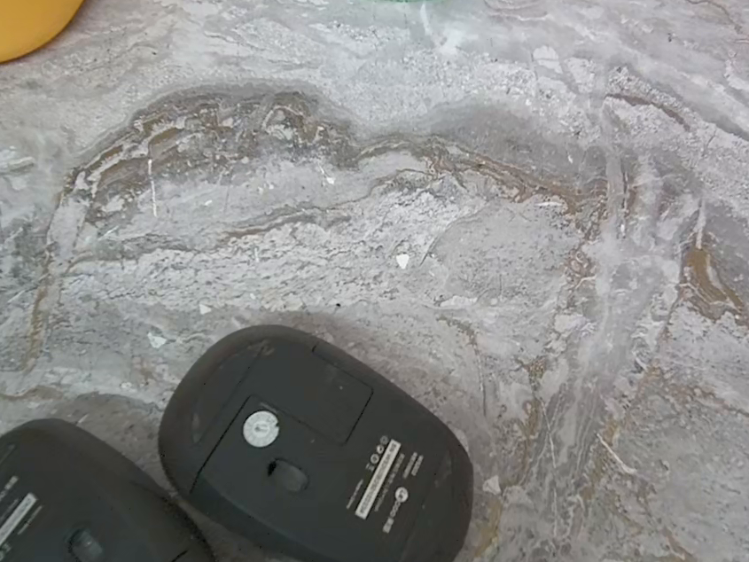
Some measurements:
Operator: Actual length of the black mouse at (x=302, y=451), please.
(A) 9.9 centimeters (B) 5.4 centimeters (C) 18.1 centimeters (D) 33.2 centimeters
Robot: (A)
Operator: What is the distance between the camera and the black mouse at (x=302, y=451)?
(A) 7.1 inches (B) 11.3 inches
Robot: (A)
